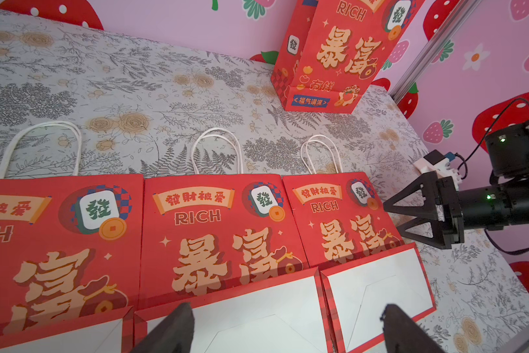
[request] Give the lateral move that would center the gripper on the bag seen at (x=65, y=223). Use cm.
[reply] 26.0 centimeters to the left
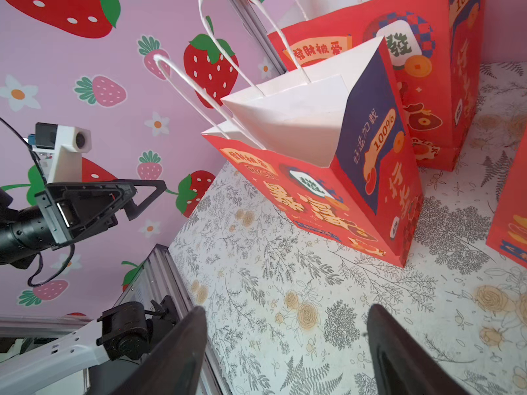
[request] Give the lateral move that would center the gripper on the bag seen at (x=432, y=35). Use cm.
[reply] 12.8 centimeters to the right
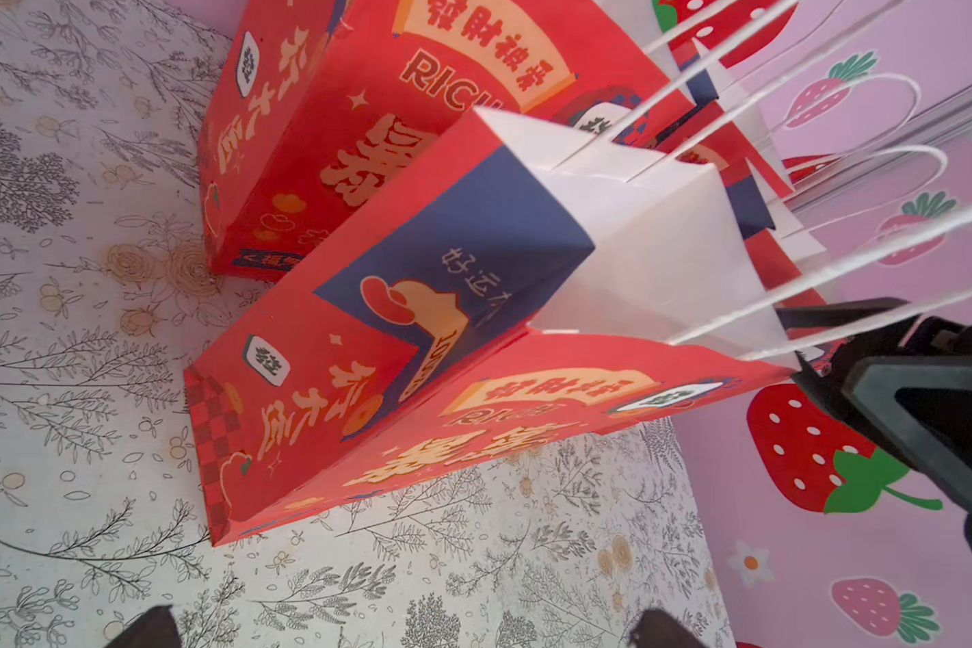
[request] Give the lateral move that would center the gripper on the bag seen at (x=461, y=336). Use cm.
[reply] 1.3 centimeters to the right
